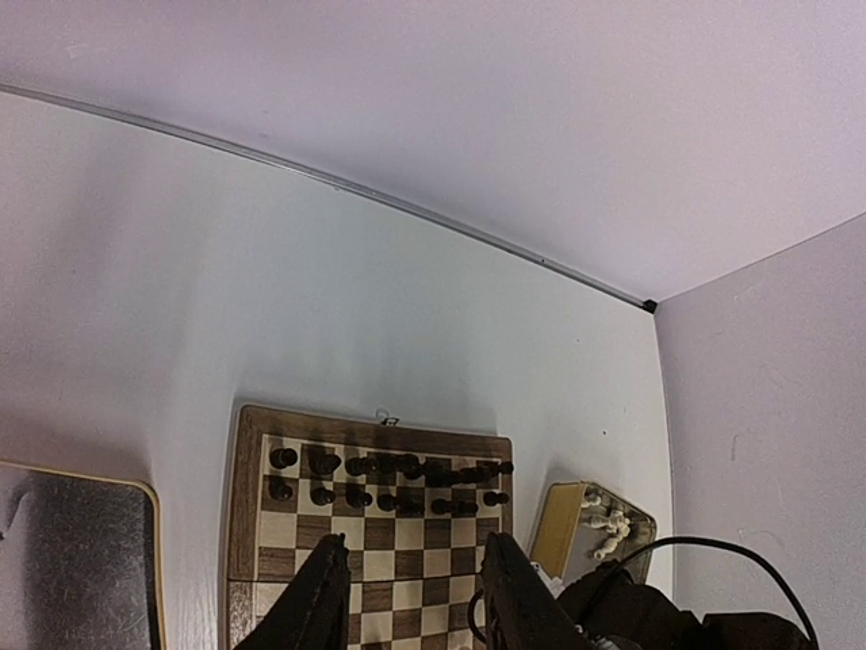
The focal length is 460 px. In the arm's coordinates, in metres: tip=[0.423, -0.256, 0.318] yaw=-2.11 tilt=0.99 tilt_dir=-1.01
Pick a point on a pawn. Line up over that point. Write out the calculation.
Pawn: at (322, 497)
Spot straight below the gripper: (205, 504)
Error right in the picture: about 0.090 m
Error up in the picture: about 0.014 m
Picture right, in the arm's axes = (cos(yaw), sin(yaw)) = (cos(-2.11), sin(-2.11)) = (-0.513, -0.858)
Picture up, in the arm's axes = (-sin(yaw), cos(yaw)) = (0.858, -0.513)
Move = error right * picture right + error up * picture up = 0.090 * (-0.513, -0.858) + 0.014 * (0.858, -0.513) = (-0.034, -0.084) m
New position = tip + move = (0.423, -0.256) + (-0.034, -0.084) = (0.389, -0.340) m
Length of the move = sqrt((-0.034)^2 + (-0.084)^2) = 0.091 m
Lined up to begin with (within 0.02 m)? 0.091 >= 0.02, so no
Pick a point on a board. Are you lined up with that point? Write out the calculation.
Board: at (413, 565)
Spot straight below the gripper: (205, 504)
Error right in the picture: about 0.183 m
Error up in the picture: about -0.047 m
Picture right, in the arm's axes = (cos(yaw), sin(yaw)) = (cos(-2.11), sin(-2.11)) = (-0.513, -0.858)
Picture up, in the arm's axes = (-sin(yaw), cos(yaw)) = (0.858, -0.513)
Move = error right * picture right + error up * picture up = 0.183 * (-0.513, -0.858) + (-0.047) * (0.858, -0.513) = (-0.134, -0.133) m
New position = tip + move = (0.423, -0.256) + (-0.134, -0.133) = (0.289, -0.389) m
Length of the move = sqrt((-0.134)^2 + (-0.133)^2) = 0.189 m
Lined up (within 0.02 m)? 0.189 >= 0.02, so no
